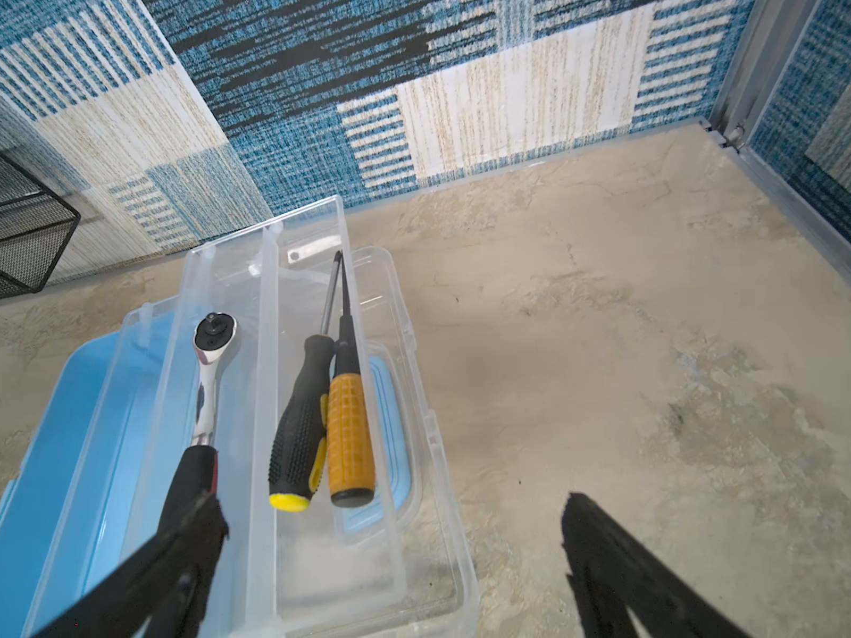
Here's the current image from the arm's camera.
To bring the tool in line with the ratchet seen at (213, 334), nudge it left.
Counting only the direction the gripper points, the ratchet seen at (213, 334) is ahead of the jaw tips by 135 mm.
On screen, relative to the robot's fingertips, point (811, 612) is lower.
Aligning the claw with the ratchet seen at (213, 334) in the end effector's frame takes 109 mm left and 24 mm down.
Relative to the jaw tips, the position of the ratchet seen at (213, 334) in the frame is higher.
